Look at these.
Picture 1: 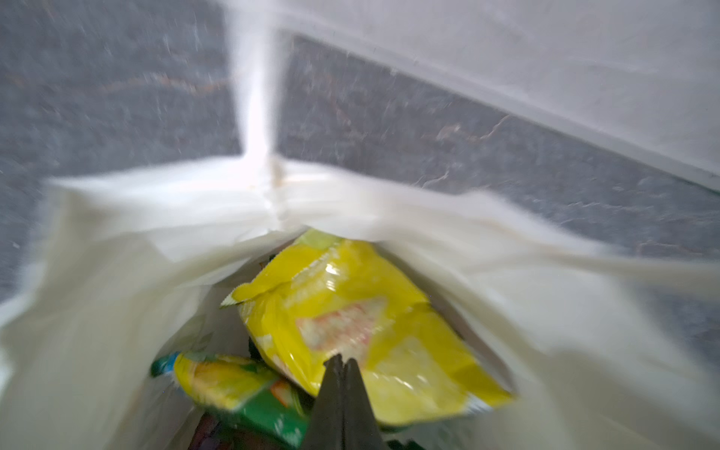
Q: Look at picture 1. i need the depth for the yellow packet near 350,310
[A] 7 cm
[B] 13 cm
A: B
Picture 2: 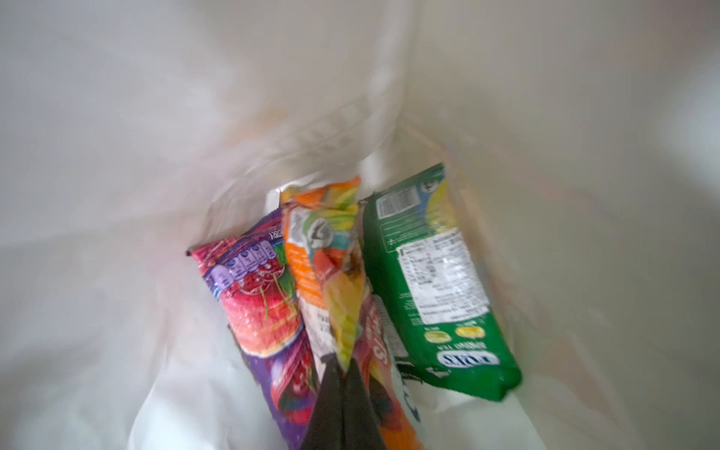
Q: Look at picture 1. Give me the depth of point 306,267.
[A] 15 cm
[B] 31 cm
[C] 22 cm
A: A
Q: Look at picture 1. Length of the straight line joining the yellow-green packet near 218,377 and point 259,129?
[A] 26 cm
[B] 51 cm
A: A
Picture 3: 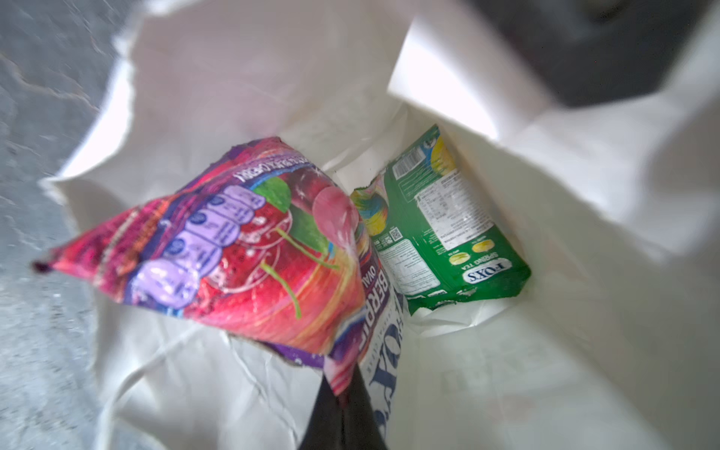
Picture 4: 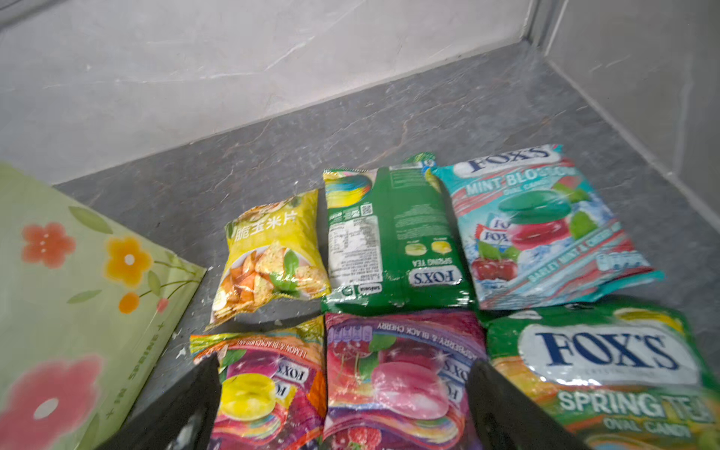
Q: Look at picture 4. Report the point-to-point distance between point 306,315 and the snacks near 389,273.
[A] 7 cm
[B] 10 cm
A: B
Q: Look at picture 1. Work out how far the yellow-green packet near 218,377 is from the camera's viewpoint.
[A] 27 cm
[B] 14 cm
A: B
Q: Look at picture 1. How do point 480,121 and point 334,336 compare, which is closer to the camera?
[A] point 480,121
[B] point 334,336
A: B
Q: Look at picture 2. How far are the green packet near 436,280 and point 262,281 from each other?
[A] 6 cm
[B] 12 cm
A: B
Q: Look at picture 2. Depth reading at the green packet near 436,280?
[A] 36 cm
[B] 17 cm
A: B
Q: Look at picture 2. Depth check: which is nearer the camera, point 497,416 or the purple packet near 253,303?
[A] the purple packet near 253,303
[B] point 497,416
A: A
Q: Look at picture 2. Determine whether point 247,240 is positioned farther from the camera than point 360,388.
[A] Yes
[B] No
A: A
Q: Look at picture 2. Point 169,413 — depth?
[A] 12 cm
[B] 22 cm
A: A
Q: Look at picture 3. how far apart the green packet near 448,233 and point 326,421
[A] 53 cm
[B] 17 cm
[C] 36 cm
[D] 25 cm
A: B
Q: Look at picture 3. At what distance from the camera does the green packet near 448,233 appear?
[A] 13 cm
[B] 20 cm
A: B
